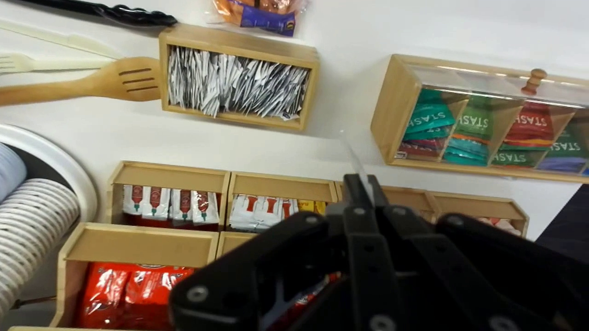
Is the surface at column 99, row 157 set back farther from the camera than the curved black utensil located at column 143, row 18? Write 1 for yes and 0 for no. 1
